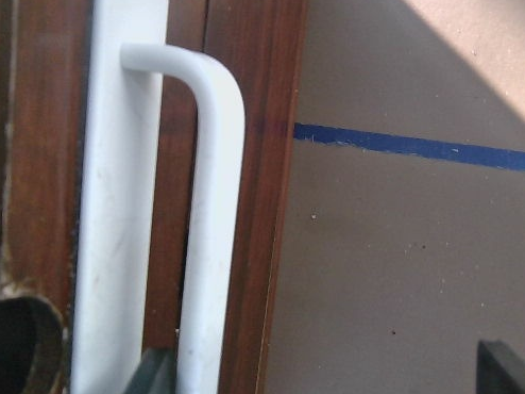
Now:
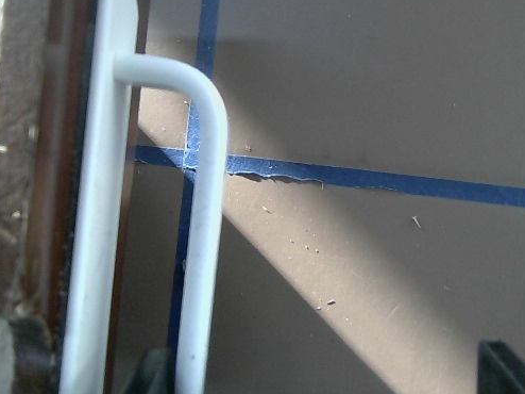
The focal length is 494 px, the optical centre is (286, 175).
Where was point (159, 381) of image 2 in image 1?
on the gripper
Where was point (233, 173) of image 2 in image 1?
out of view
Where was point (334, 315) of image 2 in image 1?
out of view
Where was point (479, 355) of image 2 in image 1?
on the gripper
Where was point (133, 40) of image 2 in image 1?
moved
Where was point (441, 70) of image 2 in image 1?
out of view
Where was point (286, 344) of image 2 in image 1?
out of view
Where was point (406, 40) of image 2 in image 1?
out of view
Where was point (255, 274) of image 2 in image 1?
out of view
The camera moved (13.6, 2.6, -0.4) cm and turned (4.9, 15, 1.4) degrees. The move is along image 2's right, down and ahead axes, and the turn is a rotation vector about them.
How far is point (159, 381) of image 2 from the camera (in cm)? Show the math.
Match in image 1: it moves with the camera, so can't triangulate
Estimated depth ~ 12.8 cm
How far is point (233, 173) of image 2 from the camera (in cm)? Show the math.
Match in image 1: out of view, so can't triangulate
Estimated depth ~ 26.7 cm
